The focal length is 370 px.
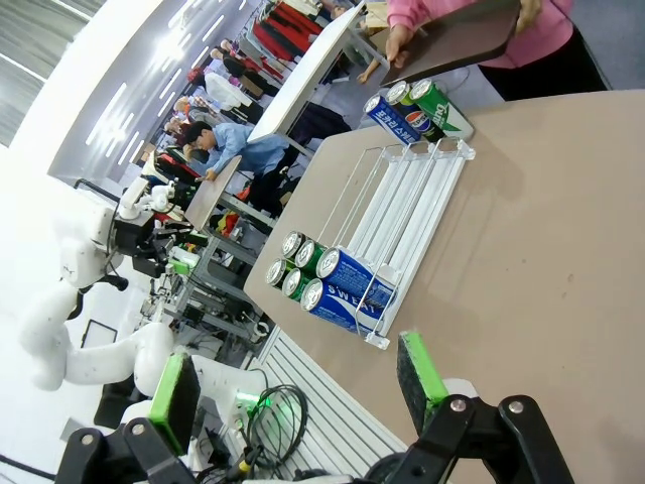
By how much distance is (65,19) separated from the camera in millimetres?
2850

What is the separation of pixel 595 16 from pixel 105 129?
17.776 ft

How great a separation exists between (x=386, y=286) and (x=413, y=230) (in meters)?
0.125

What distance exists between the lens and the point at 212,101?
16.013 feet

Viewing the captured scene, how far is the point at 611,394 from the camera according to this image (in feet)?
0.884

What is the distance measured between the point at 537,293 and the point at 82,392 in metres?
4.065

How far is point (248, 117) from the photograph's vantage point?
175.80 inches

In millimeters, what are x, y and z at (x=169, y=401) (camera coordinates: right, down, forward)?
(-51, 50, 108)

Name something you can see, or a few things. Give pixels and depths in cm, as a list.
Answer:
- rack (403, 202): 70.2 cm

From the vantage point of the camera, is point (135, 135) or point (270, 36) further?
point (135, 135)

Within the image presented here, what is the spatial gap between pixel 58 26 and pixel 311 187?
4.217m

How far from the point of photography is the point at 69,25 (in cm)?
291.6

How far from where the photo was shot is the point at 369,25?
290.7cm

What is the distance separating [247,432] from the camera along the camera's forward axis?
951 millimetres

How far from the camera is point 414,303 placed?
567 millimetres

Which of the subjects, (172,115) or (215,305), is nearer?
(215,305)

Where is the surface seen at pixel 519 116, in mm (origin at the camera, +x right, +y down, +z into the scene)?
(343, -233, 547)

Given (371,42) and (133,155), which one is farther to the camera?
(133,155)
